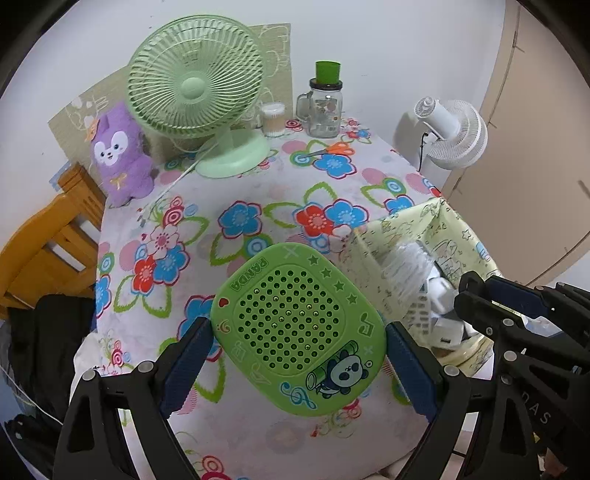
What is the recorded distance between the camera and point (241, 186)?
15.98 inches

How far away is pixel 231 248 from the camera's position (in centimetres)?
33.8

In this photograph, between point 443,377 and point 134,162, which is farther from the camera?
point 134,162

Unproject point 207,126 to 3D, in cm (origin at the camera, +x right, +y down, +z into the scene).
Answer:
(-14.4, -20.9, 29.7)

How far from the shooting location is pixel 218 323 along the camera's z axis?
10.8 cm

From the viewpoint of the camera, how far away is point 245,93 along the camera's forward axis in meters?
0.263

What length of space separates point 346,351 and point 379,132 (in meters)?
0.845

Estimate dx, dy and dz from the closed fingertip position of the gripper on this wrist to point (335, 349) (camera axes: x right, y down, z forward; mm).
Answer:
(19, 10, -26)

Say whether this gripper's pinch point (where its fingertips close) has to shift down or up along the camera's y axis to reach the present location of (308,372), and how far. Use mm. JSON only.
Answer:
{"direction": "down", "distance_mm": 21}

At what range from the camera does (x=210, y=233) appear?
0.354 m

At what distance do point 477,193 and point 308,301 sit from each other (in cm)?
143.6

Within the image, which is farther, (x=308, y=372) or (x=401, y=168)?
(x=401, y=168)

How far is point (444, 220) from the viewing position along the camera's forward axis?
256mm

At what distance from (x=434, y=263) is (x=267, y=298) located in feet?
0.970

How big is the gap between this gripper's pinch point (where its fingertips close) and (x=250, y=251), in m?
0.220

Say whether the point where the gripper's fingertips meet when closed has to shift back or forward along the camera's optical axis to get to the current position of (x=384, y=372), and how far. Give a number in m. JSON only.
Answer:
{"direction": "forward", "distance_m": 0.114}

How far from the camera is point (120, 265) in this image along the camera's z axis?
12.90 inches

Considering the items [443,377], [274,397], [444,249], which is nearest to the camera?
[443,377]

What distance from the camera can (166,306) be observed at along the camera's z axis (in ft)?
0.959

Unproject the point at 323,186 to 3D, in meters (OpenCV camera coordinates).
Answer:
(0.048, -0.131, 0.400)

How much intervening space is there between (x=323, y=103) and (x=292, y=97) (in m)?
0.140

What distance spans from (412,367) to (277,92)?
611 mm

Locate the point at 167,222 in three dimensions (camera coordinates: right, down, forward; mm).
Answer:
(-242, -66, 370)

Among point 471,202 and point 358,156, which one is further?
point 471,202

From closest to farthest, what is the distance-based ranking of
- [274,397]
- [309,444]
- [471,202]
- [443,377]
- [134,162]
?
1. [443,377]
2. [274,397]
3. [309,444]
4. [134,162]
5. [471,202]

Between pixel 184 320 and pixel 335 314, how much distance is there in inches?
10.03

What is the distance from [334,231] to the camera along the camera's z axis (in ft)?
1.145
